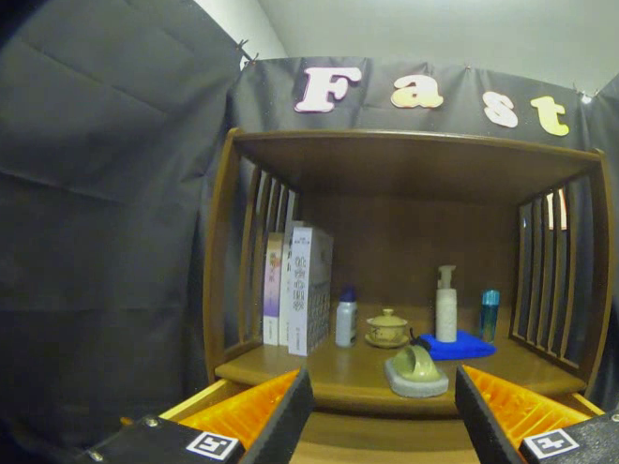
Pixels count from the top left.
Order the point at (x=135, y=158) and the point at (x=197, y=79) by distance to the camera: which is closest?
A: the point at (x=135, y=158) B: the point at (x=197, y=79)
A
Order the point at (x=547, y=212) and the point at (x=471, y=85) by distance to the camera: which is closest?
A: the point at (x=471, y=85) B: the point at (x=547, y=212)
B
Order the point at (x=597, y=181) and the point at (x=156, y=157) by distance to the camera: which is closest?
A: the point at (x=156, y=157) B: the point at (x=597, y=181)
B
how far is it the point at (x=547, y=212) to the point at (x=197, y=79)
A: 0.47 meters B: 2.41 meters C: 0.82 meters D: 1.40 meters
D
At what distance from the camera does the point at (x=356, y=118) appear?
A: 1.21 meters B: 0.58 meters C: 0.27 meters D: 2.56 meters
A
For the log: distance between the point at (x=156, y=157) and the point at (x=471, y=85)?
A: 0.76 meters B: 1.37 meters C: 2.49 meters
B
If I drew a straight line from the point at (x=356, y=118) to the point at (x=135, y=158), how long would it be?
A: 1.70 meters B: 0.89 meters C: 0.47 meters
B
